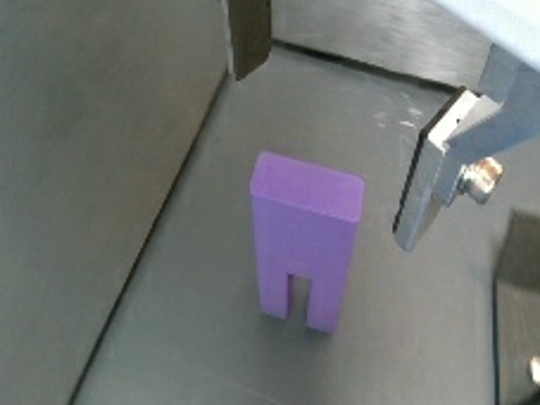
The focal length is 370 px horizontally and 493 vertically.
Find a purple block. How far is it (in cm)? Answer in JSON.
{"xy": [308, 215], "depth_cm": 17.5}
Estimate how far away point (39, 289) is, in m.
0.215
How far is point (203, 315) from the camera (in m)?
0.253
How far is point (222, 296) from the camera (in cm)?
26.0
